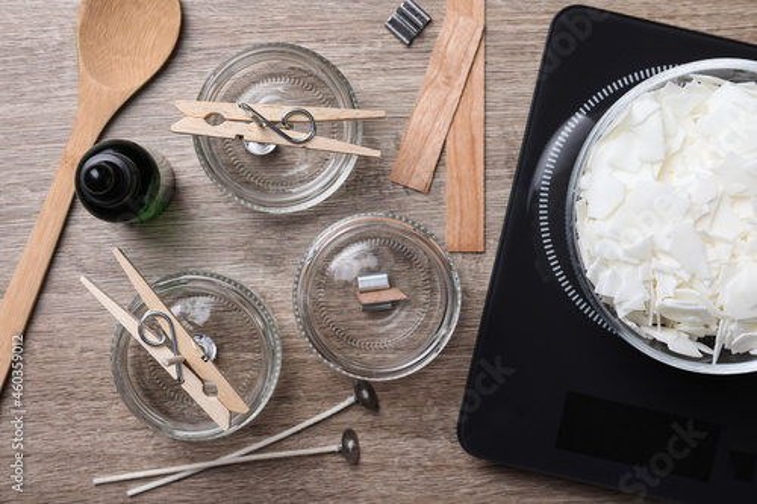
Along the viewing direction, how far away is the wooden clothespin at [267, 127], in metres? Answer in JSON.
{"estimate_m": 0.339}
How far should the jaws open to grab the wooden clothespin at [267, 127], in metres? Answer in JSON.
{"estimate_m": 0.013}
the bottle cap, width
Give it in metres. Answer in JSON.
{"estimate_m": 0.019}
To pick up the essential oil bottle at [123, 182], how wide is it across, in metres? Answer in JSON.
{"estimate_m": 0.027}
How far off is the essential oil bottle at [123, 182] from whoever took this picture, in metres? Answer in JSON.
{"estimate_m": 0.330}
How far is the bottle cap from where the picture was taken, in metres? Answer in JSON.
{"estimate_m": 0.327}
